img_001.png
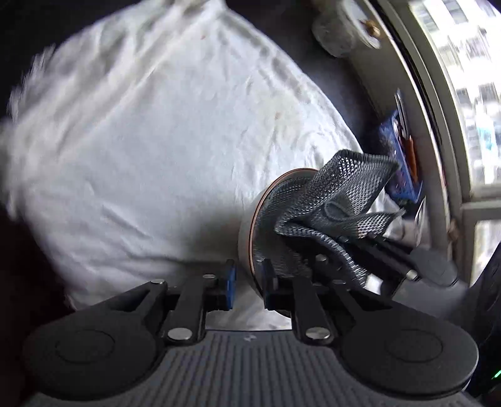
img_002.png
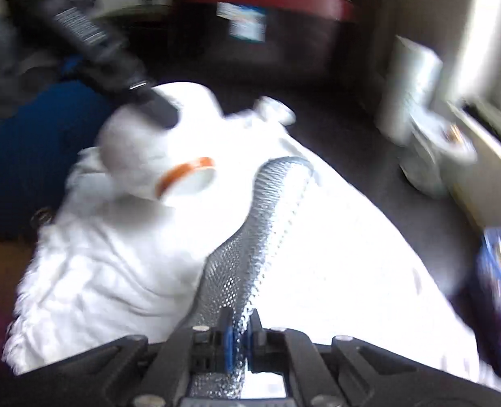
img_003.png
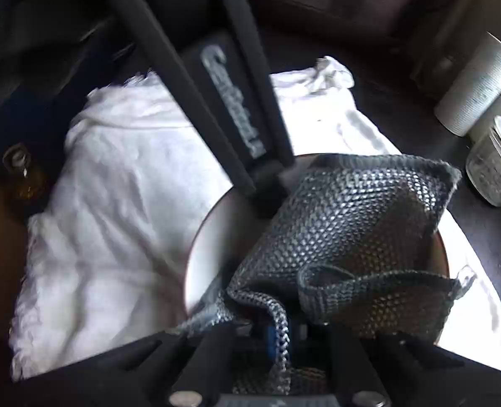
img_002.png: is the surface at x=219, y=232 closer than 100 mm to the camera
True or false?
false

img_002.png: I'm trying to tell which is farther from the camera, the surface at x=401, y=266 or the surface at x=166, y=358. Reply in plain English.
The farther one is the surface at x=401, y=266.

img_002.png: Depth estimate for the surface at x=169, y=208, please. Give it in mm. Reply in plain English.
299 mm from the camera.

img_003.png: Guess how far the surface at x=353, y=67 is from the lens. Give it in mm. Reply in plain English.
449 mm.

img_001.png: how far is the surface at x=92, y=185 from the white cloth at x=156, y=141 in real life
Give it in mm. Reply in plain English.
Close to 61 mm.

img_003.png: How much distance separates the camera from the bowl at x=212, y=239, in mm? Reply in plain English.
The camera is 141 mm from the bowl at x=212, y=239.

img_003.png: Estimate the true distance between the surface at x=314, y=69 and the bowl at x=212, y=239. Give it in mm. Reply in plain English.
About 317 mm.

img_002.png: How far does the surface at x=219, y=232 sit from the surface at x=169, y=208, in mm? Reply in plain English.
It's about 60 mm.

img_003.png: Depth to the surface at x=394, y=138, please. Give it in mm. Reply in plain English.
It's about 343 mm away.

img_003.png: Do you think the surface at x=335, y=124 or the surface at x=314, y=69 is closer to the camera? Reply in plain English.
The surface at x=335, y=124 is closer to the camera.

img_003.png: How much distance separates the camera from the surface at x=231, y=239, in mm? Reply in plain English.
142 mm or so.

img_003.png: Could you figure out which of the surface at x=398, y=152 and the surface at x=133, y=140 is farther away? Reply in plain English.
The surface at x=398, y=152 lies farther out.

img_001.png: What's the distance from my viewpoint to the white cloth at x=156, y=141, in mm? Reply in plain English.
Looks like 169 mm.

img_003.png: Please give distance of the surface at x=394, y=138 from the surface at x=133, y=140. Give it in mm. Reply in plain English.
About 288 mm apart.

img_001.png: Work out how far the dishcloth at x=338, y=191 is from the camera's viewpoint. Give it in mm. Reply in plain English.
Roughly 152 mm from the viewpoint.

